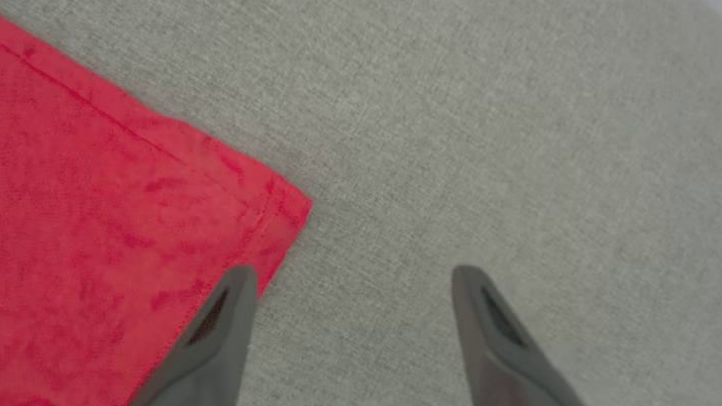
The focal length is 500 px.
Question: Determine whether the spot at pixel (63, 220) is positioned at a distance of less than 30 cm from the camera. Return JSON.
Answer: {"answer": true}

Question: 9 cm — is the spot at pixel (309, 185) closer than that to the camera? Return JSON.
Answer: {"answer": false}

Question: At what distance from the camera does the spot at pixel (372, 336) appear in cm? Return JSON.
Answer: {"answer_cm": 19.6}

